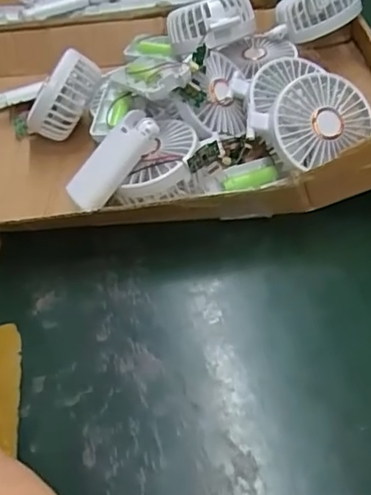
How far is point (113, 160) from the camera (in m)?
0.443
